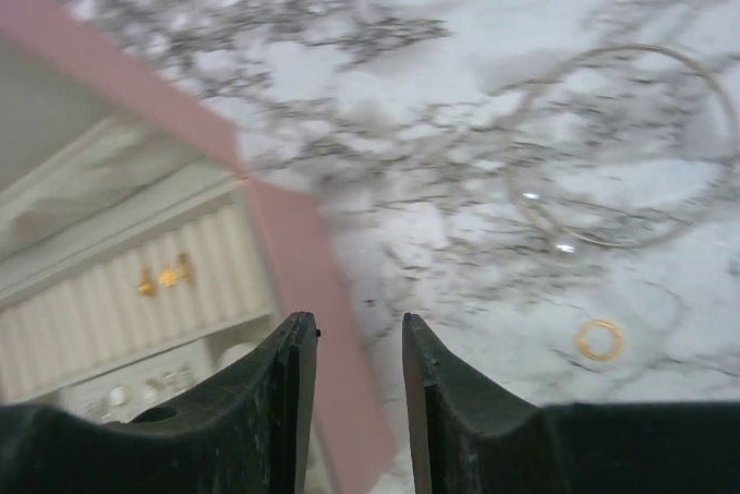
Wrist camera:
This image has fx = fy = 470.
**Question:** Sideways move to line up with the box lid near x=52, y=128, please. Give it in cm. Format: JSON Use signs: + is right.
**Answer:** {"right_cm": -13.0}

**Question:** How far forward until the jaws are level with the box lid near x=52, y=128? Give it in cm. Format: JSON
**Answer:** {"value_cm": 9.0}

